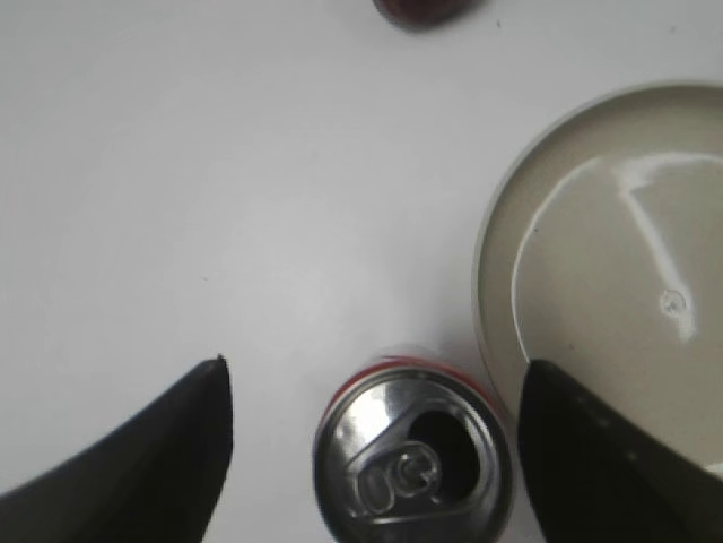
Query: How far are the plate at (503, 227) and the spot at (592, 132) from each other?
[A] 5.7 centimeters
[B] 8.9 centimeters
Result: [A]
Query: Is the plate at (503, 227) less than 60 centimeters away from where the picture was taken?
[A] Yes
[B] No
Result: [A]
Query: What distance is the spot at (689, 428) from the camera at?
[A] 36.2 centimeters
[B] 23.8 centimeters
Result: [B]
